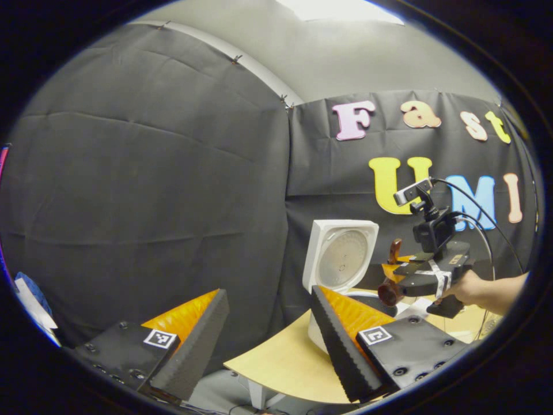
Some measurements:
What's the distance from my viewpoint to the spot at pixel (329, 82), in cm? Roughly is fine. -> Depth: 218 cm.
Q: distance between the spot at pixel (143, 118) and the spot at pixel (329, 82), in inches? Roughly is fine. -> ~114 in
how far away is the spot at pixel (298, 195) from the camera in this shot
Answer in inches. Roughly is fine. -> The camera is 46 in from the spot at pixel (298, 195).
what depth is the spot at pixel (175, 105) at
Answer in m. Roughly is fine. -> Around 0.52 m.
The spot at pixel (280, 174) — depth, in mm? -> About 1174 mm from the camera.
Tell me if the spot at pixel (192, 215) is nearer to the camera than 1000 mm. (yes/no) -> yes
